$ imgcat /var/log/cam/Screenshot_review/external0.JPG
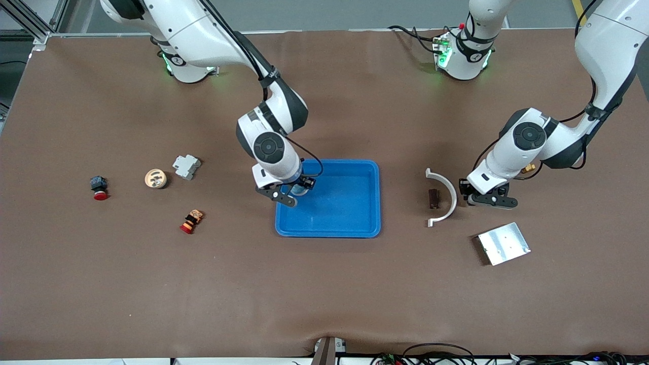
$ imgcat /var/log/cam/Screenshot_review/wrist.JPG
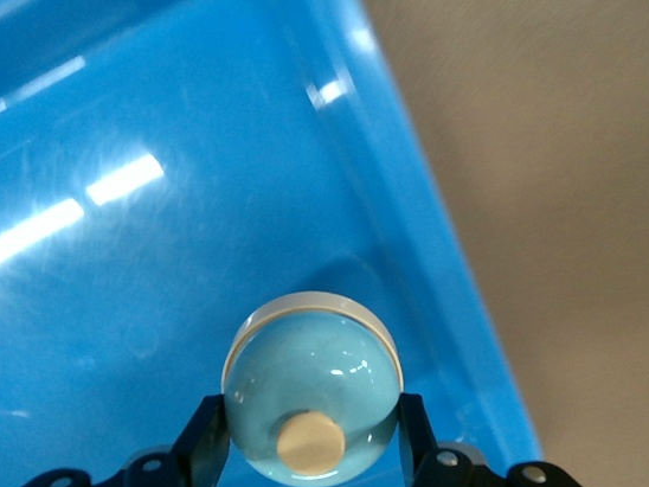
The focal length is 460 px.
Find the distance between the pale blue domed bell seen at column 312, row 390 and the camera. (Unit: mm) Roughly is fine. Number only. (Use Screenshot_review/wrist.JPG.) 133
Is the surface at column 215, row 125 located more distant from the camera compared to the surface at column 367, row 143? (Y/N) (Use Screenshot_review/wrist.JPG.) Y
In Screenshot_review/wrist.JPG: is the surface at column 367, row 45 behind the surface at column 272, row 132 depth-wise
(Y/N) N
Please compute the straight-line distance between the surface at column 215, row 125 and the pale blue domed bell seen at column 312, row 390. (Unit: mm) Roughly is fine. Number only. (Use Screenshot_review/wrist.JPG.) 105
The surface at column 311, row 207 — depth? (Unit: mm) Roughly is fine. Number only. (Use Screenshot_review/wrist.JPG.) 182
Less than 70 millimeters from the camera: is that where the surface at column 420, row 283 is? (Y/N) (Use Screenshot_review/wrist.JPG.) N
